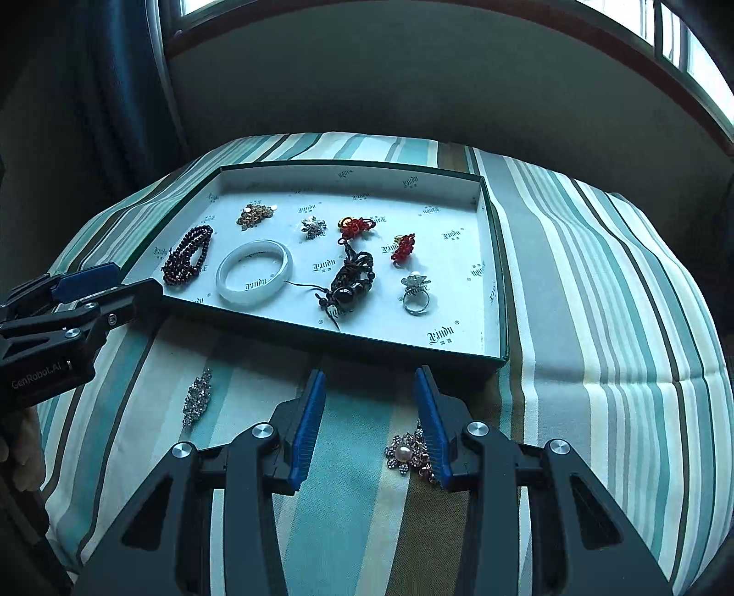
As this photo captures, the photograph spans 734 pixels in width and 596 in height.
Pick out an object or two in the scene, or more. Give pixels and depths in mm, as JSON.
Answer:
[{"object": "tray", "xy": [498, 275], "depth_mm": 178}, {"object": "pearl brooch", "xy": [409, 451], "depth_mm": 136}, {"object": "striped cloth", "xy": [596, 321], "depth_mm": 187}]

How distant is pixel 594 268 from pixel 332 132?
49.0 centimetres

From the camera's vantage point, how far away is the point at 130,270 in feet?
0.669

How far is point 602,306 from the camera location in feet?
0.641

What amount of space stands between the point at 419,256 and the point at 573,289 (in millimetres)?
149

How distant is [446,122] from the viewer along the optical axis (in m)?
0.589

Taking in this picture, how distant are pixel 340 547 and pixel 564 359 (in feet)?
0.631

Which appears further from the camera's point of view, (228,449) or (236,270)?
(236,270)

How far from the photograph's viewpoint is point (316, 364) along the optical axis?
176 mm

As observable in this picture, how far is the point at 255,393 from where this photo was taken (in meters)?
0.165

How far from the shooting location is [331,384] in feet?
0.552

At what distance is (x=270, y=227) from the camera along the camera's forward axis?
0.869ft

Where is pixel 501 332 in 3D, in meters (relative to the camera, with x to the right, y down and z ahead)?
(0.078, 0.015, 0.154)

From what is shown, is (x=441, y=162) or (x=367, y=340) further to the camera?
(x=441, y=162)

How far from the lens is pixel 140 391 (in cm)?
16.0

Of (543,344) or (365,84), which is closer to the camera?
(543,344)

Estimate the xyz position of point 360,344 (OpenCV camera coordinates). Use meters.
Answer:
(-0.005, 0.020, 0.153)

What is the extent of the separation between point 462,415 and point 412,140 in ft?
1.601
